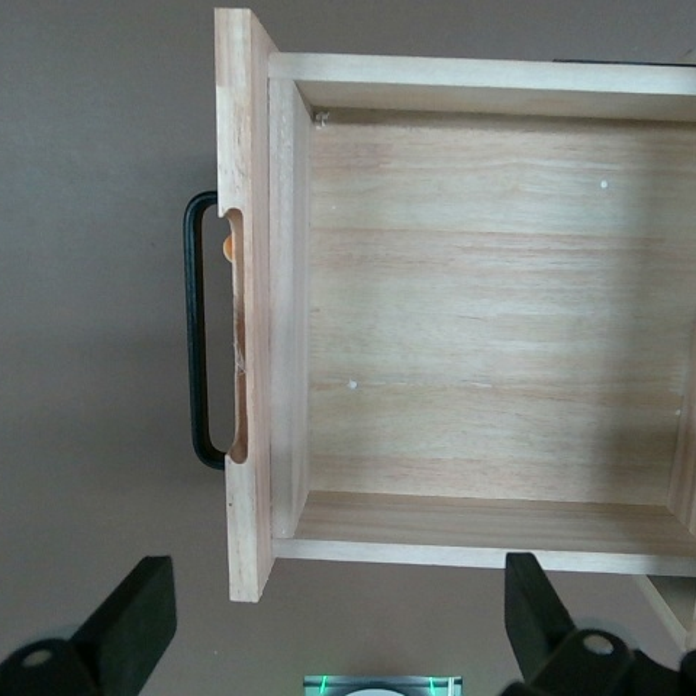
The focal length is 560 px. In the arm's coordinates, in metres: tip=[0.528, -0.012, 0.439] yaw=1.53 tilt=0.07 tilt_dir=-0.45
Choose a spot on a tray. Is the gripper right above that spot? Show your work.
Tray: at (490, 321)
Where the gripper would land: (368, 355)
Offset right in the picture ≈ 0.083 m
Offset up in the picture ≈ 0.023 m
Picture right, in the arm's axes = (cos(yaw), sin(yaw)) = (cos(1.53), sin(1.53)) = (0.041, 0.999)
Picture up, in the arm's axes = (-sin(yaw), cos(yaw)) = (-0.999, 0.041)
Move = offset right × picture right + offset up × picture up = 0.083 × (0.041, 0.999) + 0.023 × (-0.999, 0.041) = (-0.020, 0.084) m
New position = tip + move = (0.528, -0.012) + (-0.020, 0.084) = (0.508, 0.072) m
Length of the move = √((-0.020)² + 0.084²) = 0.086 m
Lined up (within 0.02 m)? 0.086 ≥ 0.02, so no
